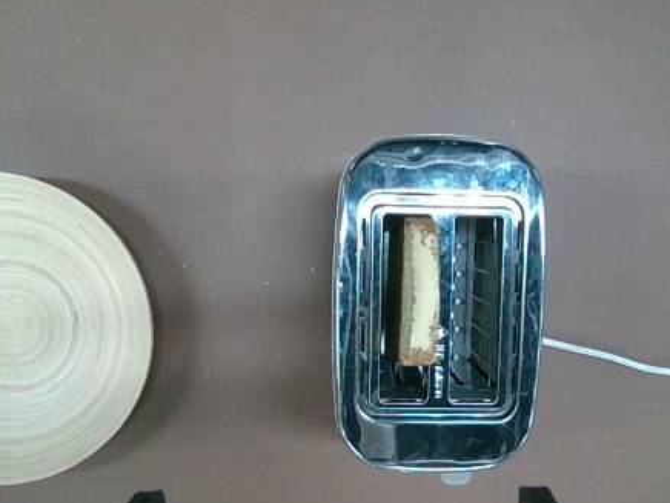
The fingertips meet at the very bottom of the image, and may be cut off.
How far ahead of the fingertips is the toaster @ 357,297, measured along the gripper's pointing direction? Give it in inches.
Estimated 10.6 in.
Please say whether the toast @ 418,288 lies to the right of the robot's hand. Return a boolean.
True
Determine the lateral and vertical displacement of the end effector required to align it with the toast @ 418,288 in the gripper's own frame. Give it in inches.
Move 1.5 in to the right and 1.0 in up.
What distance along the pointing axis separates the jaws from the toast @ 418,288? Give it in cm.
That'd be 26.2 cm.
